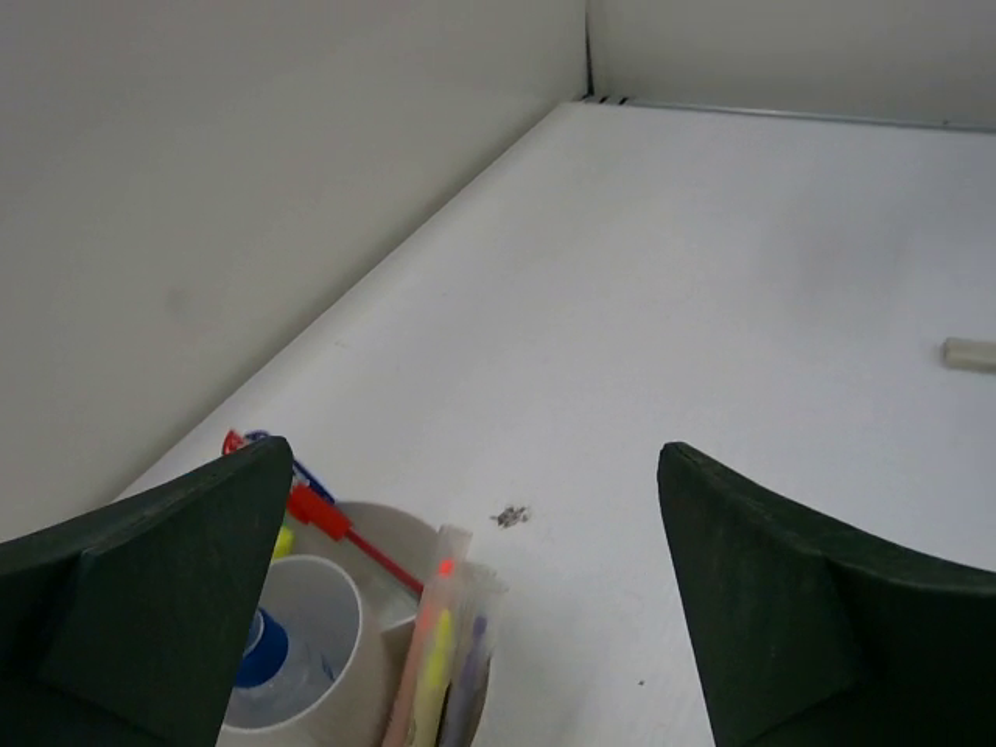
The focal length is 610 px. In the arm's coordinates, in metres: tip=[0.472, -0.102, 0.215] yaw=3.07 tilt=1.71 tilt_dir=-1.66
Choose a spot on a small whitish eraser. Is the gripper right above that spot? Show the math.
Small whitish eraser: at (962, 354)
Where the gripper would land: (550, 730)
Error right in the image ≈ 0.292 m
Error up in the image ≈ 0.215 m
Image right, in the arm's axes = (cos(yaw), sin(yaw)) = (cos(3.07), sin(3.07)) = (-0.997, 0.072)
Image up, in the arm's axes = (-sin(yaw), cos(yaw)) = (-0.072, -0.997)
Move = error right * image right + error up * image up = 0.292 * (-0.997, 0.072) + 0.215 * (-0.072, -0.997) = (-0.307, -0.193) m
New position = tip + move = (0.472, -0.102) + (-0.307, -0.193) = (0.165, -0.295) m
Length of the move = sqrt((-0.307)^2 + (-0.193)^2) = 0.363 m
Lined up (within 0.02 m)? 0.363 >= 0.02, so no
